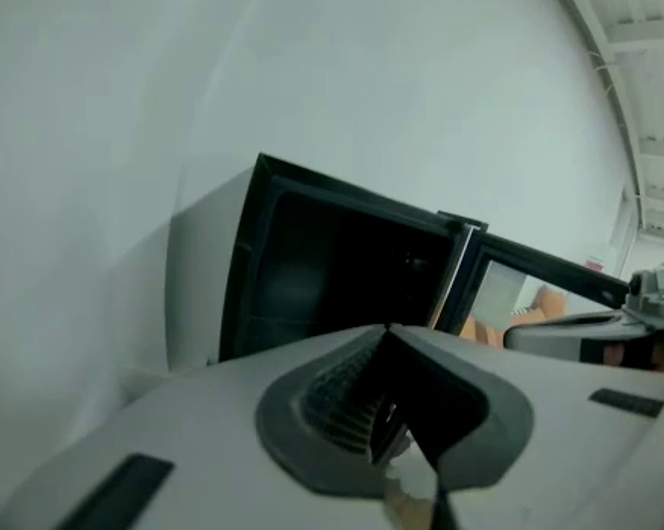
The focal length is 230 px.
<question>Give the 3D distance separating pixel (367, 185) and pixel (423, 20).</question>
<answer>Close to 60.0 centimeters.</answer>
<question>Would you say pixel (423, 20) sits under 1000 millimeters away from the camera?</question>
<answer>yes</answer>
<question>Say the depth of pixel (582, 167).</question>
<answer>It's roughly 93.8 centimeters from the lens.</answer>
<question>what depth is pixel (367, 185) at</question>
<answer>The camera is 64.5 centimeters from pixel (367, 185).</answer>
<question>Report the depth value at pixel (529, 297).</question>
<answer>Somewhere near 122.3 centimeters.</answer>
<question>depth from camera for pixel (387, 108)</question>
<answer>55.0 centimeters or so.</answer>
